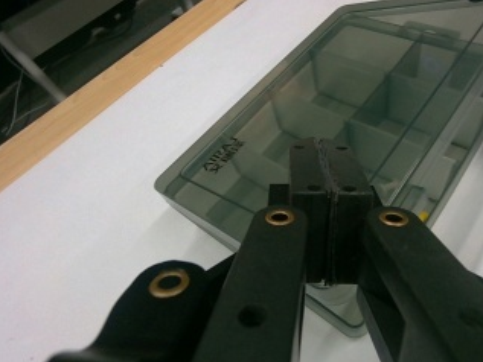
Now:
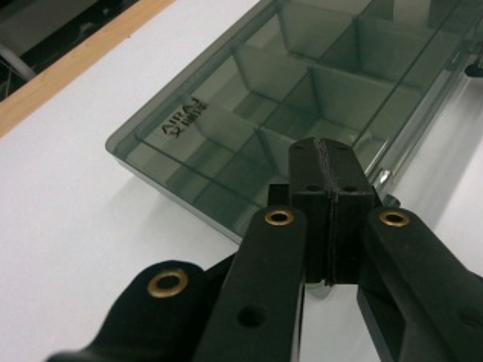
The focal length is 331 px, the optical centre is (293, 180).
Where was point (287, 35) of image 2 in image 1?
[318, 79]
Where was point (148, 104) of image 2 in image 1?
[195, 146]
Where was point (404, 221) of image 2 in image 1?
on the gripper
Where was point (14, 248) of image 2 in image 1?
[58, 272]
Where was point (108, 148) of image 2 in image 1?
[157, 187]
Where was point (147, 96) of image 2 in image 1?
[181, 128]
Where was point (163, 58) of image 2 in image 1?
[196, 90]
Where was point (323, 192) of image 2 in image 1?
on the gripper
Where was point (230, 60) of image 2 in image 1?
[268, 104]
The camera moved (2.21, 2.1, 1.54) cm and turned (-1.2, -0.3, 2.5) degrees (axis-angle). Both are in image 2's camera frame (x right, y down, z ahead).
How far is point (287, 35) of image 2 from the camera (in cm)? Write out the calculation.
Same point in image 1: (318, 79)
Lens distortion: small
Corrected for the turn = (318, 79) rotated by (1.2, 0.3, -2.5) degrees = (315, 70)
Parallax in y = 70 - 35 = 35 px
Pixels from centre = 70 - 180 = -110 px
Depth = (focal length * move down - pixels from centre * move ahead) / parallax = (331 * 2.1 - (-110) * 1.54) / 35 = (695.1 - (-169.4)) / 35 = 864.5 / 35 = 24.7 cm
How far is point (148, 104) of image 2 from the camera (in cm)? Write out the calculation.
Same point in image 1: (195, 146)
Lens distortion: small
Corrected for the turn = (195, 146) rotated by (1.2, 0.3, -2.5) degrees = (195, 143)
Parallax in x = 195 - 148 = 47 px
Pixels from centre = 195 - 293 = -98 px
Depth = (focal length * move right - pixels from centre * move ahead) / parallax = (331 * 2.21 - (-98) * 1.54) / 47 = (731.51 - (-150.92)) / 47 = 882.43 / 47 = 18.8 cm
